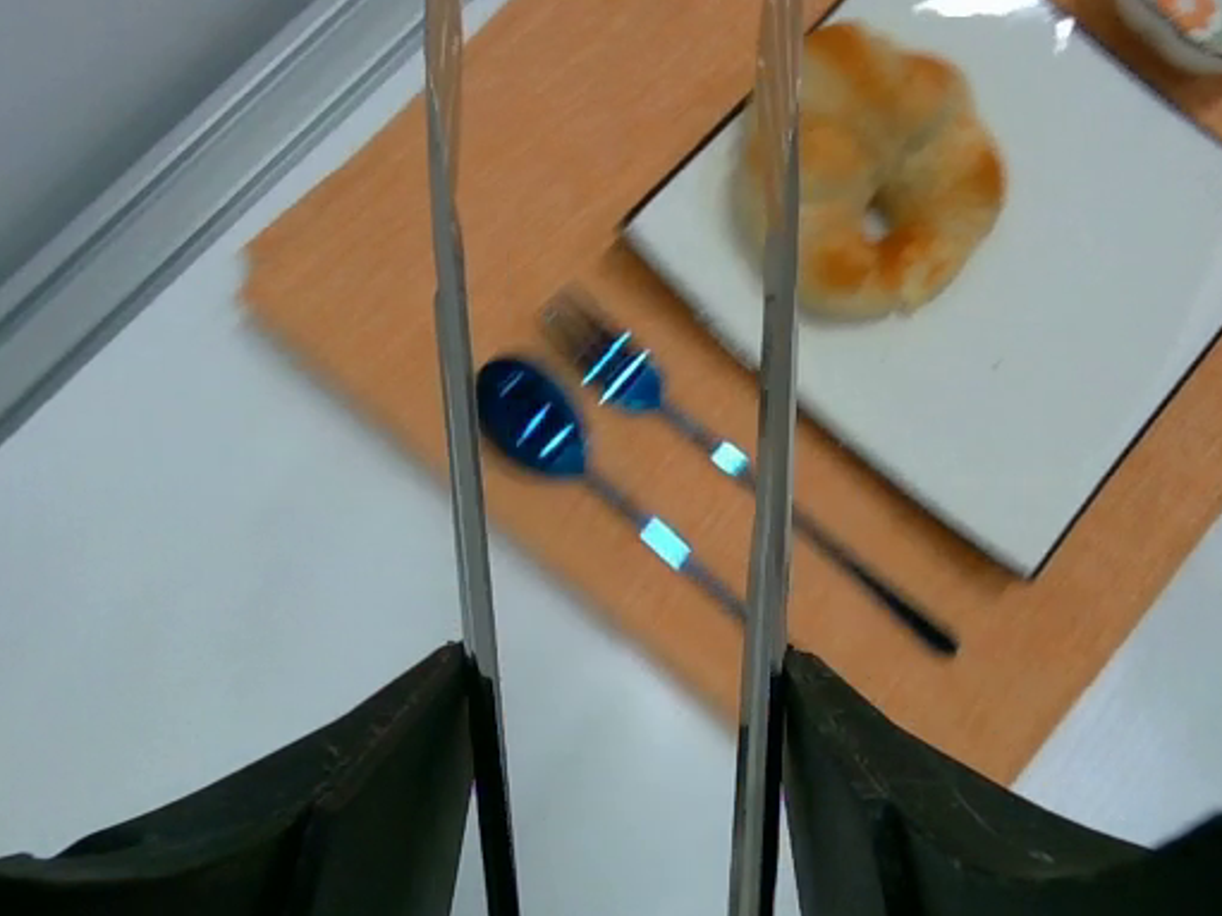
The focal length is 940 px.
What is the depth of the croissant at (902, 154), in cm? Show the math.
True span ≈ 9.7 cm
Edges: (901, 312), (904, 52)
Span in pixels = sqrt((904 - 901)^2 + (312 - 52)^2) = 260 px
Depth = focal length * true span / span in pixels = 940 * 9.7 / 260 = 35.1 cm
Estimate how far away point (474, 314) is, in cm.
36.5
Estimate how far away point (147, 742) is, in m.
0.348
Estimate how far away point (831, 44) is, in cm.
34.4
